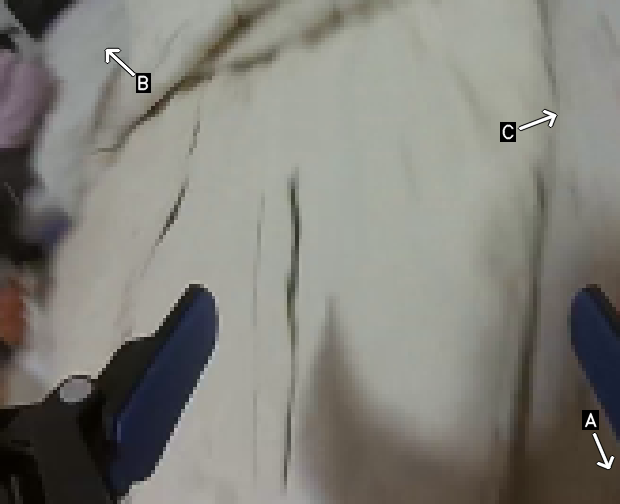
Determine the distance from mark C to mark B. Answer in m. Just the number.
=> 0.70
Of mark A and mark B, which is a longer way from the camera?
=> mark B
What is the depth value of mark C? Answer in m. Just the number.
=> 0.15
